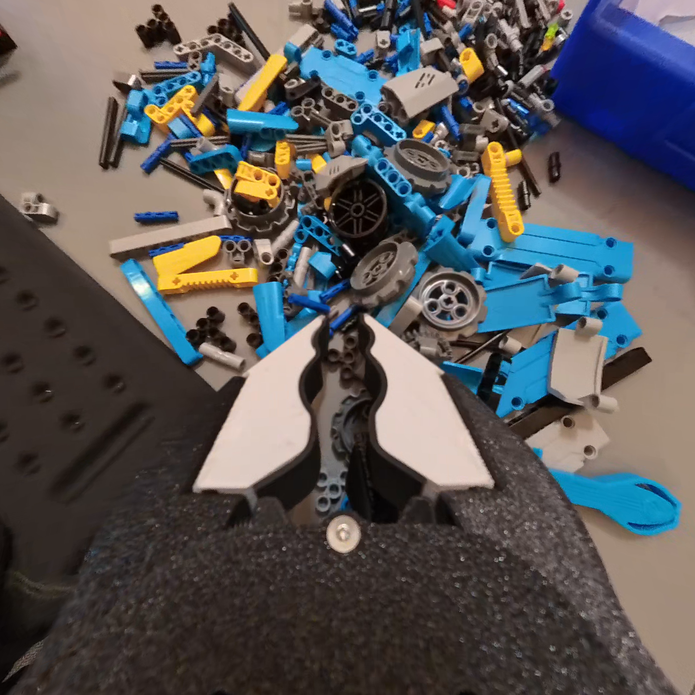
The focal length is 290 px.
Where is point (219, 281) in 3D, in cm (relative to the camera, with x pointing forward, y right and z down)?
(16.0, -7.0, -3.6)

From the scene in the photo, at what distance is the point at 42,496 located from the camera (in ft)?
0.426

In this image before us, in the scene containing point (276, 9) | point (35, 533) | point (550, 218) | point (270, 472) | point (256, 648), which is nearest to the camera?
point (256, 648)

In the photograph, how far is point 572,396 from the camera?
138 millimetres

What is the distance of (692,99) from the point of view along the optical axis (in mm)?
128

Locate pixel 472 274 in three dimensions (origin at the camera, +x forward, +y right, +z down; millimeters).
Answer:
(151, 65, -38)

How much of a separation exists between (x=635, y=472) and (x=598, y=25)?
0.687 feet

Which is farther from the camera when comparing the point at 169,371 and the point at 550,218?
the point at 550,218

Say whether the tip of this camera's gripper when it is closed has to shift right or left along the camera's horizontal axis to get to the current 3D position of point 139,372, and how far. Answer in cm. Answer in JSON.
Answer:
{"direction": "left", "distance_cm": 10.1}

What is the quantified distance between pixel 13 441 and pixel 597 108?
0.335 m

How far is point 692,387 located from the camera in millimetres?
154

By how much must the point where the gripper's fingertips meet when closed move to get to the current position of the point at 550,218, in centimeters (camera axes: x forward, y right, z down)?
(1.7, 11.9, -6.0)

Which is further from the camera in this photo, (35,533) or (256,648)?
(35,533)

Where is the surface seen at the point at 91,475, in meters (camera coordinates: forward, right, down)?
(0.133, -0.117, 0.058)

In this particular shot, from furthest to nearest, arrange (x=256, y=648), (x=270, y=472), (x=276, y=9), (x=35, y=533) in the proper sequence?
(x=276, y=9), (x=35, y=533), (x=270, y=472), (x=256, y=648)

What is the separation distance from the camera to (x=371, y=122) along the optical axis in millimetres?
164

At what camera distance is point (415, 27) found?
0.183 metres

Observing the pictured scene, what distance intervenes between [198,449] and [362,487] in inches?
3.31

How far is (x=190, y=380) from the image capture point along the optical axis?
15.0 cm

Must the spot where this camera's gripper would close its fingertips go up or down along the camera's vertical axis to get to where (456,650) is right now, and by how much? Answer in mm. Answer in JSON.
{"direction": "down", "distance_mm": 56}

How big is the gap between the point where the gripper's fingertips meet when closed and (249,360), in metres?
0.058

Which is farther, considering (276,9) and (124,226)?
(276,9)

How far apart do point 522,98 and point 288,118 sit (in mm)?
140

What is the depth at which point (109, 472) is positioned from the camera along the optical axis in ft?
0.438

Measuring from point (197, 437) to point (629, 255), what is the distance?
22.0cm

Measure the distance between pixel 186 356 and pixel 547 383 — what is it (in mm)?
184

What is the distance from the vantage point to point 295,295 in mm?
149
